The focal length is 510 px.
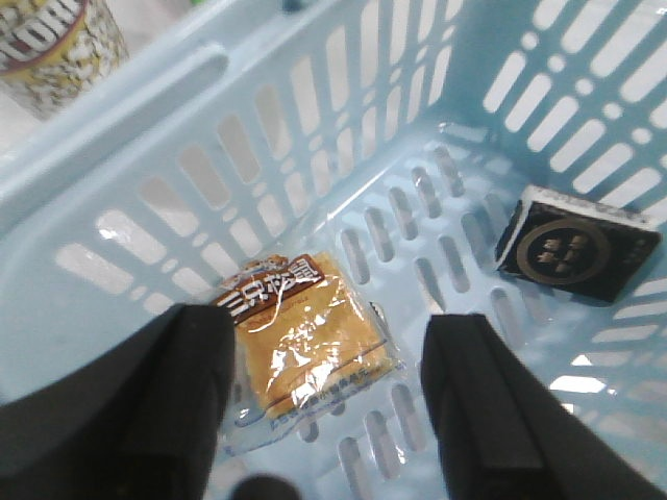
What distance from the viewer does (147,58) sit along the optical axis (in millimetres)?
166

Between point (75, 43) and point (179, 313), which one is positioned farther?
point (75, 43)

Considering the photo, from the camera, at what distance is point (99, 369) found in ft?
0.272

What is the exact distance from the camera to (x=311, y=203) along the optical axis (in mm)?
338

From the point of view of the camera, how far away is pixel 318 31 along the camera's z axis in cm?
21.4

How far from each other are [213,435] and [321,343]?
172 millimetres

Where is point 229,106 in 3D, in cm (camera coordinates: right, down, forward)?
(-4.2, -4.8, 20.6)

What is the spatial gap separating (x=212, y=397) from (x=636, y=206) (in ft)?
0.914

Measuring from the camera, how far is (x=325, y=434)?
30.0cm

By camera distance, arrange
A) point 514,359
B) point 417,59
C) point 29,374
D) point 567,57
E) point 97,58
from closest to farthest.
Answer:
point 514,359 < point 29,374 < point 567,57 < point 417,59 < point 97,58

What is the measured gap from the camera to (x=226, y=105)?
0.667ft

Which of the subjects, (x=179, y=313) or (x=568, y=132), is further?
(x=568, y=132)

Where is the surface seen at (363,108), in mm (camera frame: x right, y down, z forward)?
(16, -67, 291)

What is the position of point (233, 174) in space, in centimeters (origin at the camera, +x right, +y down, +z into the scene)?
(-4.9, -2.6, 25.0)

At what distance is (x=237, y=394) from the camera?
0.875ft

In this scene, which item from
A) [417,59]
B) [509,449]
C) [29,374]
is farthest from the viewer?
[417,59]

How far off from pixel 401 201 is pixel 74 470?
29.2 centimetres

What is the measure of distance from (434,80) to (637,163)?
0.125m

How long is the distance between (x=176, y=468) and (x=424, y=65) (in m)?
0.273

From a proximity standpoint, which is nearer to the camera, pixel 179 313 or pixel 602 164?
pixel 179 313

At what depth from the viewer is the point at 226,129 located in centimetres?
21.9

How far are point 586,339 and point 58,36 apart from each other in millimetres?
354

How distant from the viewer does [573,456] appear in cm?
7.2
